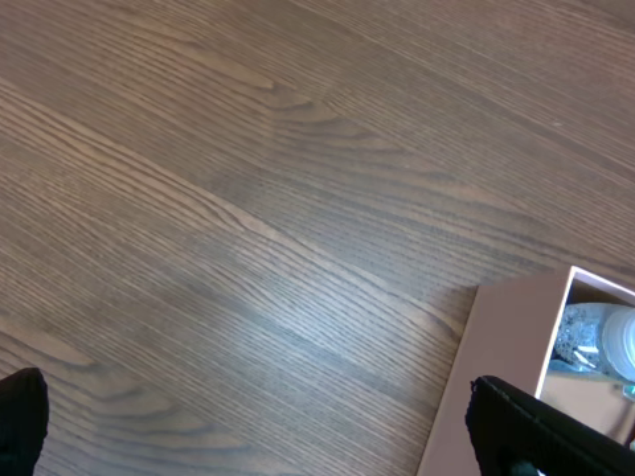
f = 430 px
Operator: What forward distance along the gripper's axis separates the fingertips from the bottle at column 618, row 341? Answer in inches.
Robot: 4.8 in
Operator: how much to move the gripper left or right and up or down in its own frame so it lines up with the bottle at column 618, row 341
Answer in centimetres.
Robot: right 20.2 cm, down 8.6 cm
